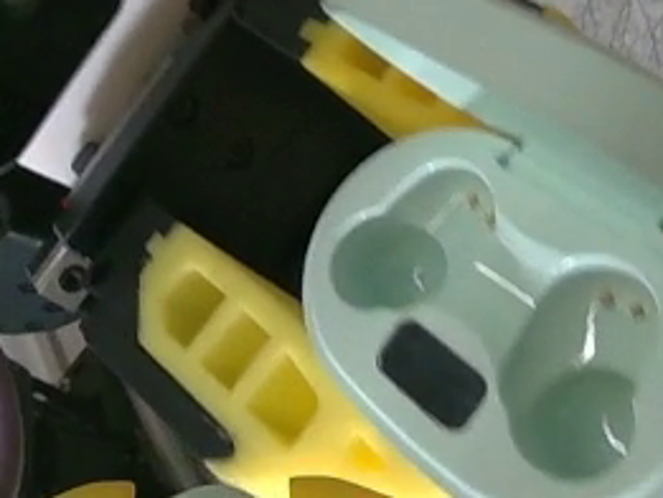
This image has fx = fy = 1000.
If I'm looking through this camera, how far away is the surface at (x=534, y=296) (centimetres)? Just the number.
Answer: 12.7
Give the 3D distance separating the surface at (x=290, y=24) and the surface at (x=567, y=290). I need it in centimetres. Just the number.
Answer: 6.5
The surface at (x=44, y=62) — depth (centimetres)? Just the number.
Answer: 14.7
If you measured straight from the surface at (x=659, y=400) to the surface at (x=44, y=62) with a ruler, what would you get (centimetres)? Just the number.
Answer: 9.7
